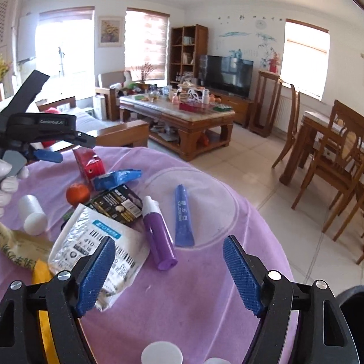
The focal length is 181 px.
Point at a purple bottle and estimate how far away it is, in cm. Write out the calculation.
Location: (159, 233)
Edges: (146, 236), (168, 229)
Apparent size = √((168 − 146)² + (236 − 229)²) = 23 px
Physical size ≈ 2.6 cm
Distance from the camera = focal length × physical size / apparent size = 181 × 2.6 / 23 = 20.5 cm
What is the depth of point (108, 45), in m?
2.373
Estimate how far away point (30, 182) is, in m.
0.281
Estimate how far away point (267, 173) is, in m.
1.702
